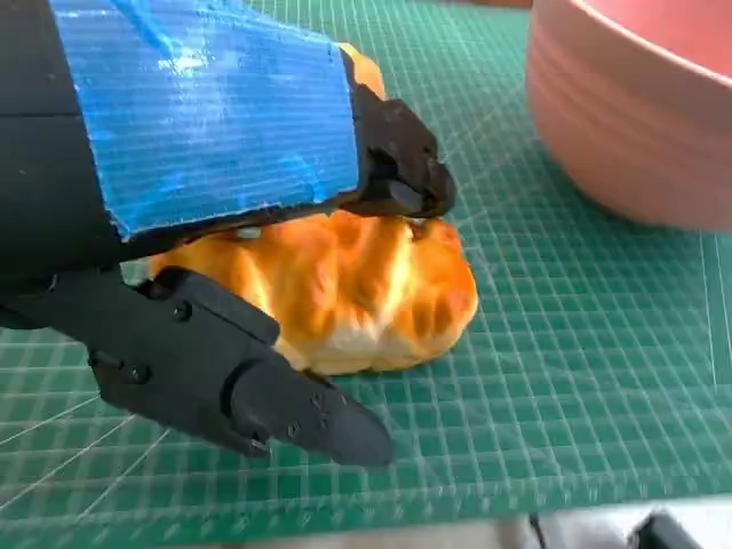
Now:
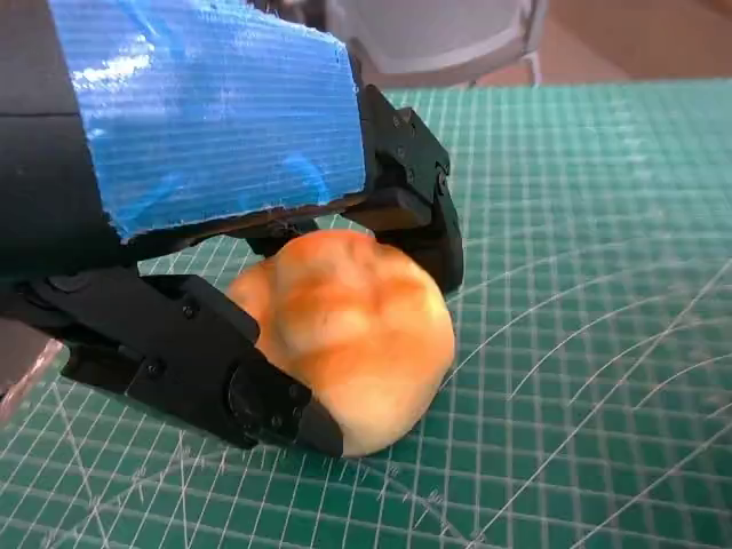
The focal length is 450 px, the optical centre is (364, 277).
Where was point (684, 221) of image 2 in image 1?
[490, 72]
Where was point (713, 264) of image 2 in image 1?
[506, 90]
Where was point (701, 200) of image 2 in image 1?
[498, 64]
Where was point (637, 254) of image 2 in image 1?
[469, 85]
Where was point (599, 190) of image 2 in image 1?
[444, 55]
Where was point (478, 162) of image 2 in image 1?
[366, 35]
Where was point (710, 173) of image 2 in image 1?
[501, 53]
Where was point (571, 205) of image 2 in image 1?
[429, 61]
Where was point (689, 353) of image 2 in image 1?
[499, 123]
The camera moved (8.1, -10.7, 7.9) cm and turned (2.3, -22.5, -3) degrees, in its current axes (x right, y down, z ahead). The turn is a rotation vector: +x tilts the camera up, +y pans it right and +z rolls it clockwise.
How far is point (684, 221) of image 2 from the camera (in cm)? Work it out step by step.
In image 1: (490, 72)
Lens distortion: small
With the camera's turn undone = (490, 72) rotated by (-2.3, 22.5, 3) degrees = (726, 64)
Disparity in y = 64 - 221 = -157 px
Pixels from centre = 64 - 277 = -213 px
Depth = (focal length · move down - pixels from centre · move ahead) / disparity = (450 · (-10.7) - (-213) · 7.9) / (-157) = (-4815 - (-1682.7)) / (-157) = -3132.3 / (-157) = 20.0 cm
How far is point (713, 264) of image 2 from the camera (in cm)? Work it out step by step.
In image 1: (506, 90)
Lens distortion: small
With the camera's turn undone = (506, 90) rotated by (-2.3, 22.5, 3) degrees = (749, 83)
Disparity in y = 83 - 264 = -181 px
Pixels from centre = 83 - 277 = -194 px
Depth = (focal length · move down - pixels from centre · move ahead) / disparity = (450 · (-10.7) - (-194) · 7.9) / (-181) = (-4815 - (-1532.6)) / (-181) = -3282.4 / (-181) = 18.1 cm
